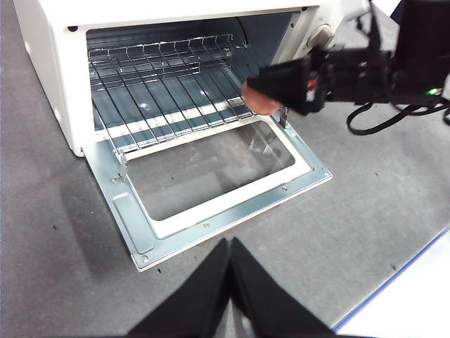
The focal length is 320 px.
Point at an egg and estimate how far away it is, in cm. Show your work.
Position in the image: (259, 98)
Edges: (242, 92), (274, 112)
Span in the image = sqrt((274 - 242)^2 + (112 - 92)^2) = 38 px
Actual span ≈ 4.8 cm
Distance from the camera = focal length * actual span / span in the image = 320 * 4.8 / 38 = 40.4 cm
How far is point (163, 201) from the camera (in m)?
0.407
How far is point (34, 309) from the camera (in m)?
0.305
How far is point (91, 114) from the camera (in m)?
0.336
